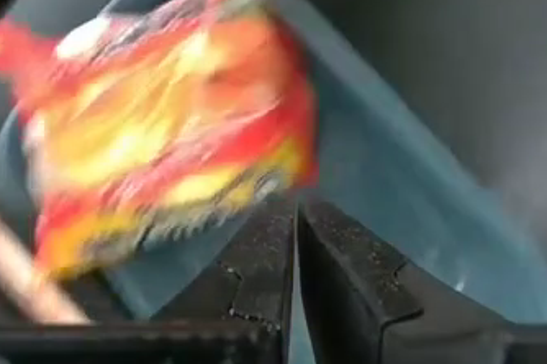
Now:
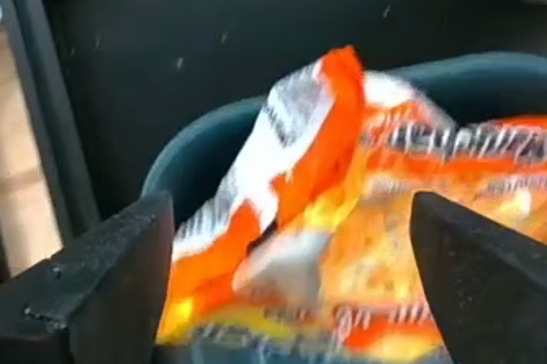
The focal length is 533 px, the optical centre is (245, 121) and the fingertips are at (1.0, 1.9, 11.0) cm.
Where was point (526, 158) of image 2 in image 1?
[194, 12]
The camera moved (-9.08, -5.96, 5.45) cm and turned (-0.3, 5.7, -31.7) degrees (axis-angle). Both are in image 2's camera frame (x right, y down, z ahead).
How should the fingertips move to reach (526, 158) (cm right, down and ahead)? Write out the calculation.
Same point in image 1: (194, 12)
Lens distortion: small
Without the rotation = (194, 12) rotated by (0.3, -5.7, 31.7) degrees = (209, -17)
Shift in x = 209 - 526 = -317 px
Pixels from centre = 209 - 245 = -36 px
Depth = (focal length × move right - pixels from centre × move ahead) / shift = (533 × (-9.08) - (-36) × 5.45) / (-317) = (-4839.64 - (-196.2)) / (-317) = -4643.44 / (-317) = 14.6 cm
Right of the camera = (x - centre x) × depth / focal length = (526 - 245) × 14.6 / 533 = 7.7 cm
Down from the camera = (y - centre y) × depth / focal length = (158 - 121) × 14.6 / 533 = 1.0 cm
From the fingertips = (right, down, depth) - fingertips = (7.7, 1.0, 14.6) - (1.0, 1.9, 11.0) = (6.7, -0.9, 3.6) cm
If I closed now, would that point be between the fingertips? no
